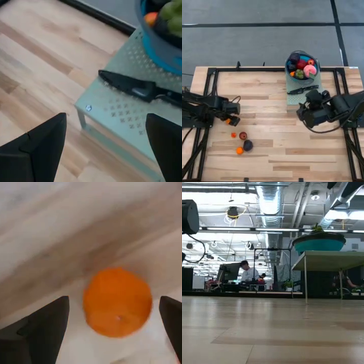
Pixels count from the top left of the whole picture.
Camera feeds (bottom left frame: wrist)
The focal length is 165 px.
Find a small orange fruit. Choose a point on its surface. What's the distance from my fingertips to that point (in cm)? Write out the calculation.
Where the fingertips would meet: at (117, 303), depth ≈ 11.0 cm
Small orange fruit: at (116, 302), depth ≈ 9.0 cm
Ahead = object depth − fingertip depth = 9.0 − 11.0 = -2.0 cm
Right of the fingertips ≈ -0.3 cm
Down from the fingertips ≈ -0.4 cm
Straight-line distance = √(ahead² + right² + down²) = √((-2.0)² + (-0.3)² + (-0.4)²) = 2.1 cm
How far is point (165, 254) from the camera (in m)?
0.111
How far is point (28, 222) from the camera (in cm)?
9.6
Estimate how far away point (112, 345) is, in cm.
14.2
